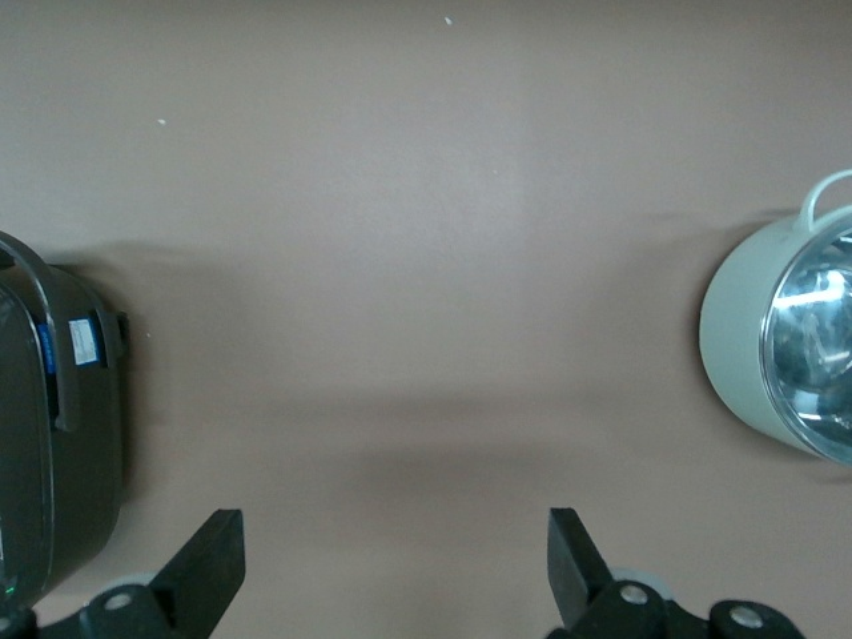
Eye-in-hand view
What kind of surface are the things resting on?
A plain, beige-grey surface
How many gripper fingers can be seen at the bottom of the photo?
There are two gripper fingers at the bottom.
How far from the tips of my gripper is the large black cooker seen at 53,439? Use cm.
44.6
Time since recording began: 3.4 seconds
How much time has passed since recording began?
3.4 seconds have passed since recording began.
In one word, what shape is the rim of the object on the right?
Round
